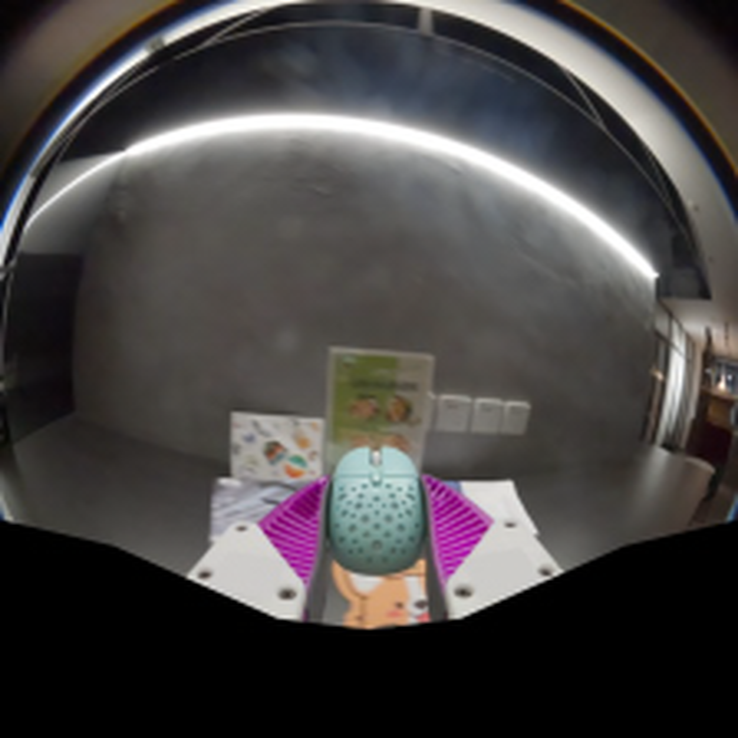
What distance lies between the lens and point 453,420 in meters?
0.704

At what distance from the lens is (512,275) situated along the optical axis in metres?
0.695

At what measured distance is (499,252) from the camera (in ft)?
2.243

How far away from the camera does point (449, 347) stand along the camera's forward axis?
0.687 metres

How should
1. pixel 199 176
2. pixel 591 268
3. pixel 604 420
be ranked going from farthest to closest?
pixel 604 420, pixel 591 268, pixel 199 176

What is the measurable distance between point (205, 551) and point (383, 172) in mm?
891

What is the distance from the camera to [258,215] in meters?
0.589

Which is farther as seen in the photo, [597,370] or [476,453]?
[597,370]

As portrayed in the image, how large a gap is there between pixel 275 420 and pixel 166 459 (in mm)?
316

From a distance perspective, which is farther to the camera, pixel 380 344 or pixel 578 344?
pixel 578 344

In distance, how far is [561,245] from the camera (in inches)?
28.22

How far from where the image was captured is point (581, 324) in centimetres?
75.0

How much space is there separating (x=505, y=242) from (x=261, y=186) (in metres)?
0.667

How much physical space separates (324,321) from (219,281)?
276 millimetres

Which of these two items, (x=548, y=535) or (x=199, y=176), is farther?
(x=199, y=176)

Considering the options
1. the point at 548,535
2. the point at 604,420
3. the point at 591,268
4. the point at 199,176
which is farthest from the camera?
the point at 604,420

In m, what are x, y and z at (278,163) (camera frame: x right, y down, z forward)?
(-0.237, -0.533, 0.579)

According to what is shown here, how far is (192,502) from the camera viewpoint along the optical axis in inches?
16.99

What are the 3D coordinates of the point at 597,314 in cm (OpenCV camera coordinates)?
(80.8, -18.9, 76.2)

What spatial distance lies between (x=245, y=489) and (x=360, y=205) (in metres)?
0.693

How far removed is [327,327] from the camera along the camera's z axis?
0.641 meters

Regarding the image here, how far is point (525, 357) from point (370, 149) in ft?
2.343

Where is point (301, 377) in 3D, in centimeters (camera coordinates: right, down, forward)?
(-15.5, 2.1, 64.4)
